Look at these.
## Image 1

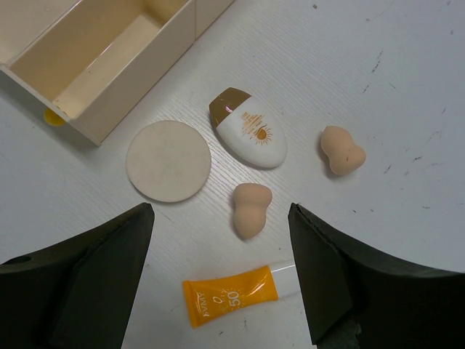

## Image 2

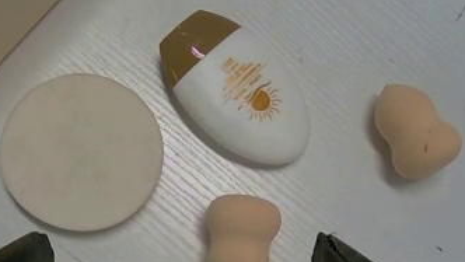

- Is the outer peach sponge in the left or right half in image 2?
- Right.
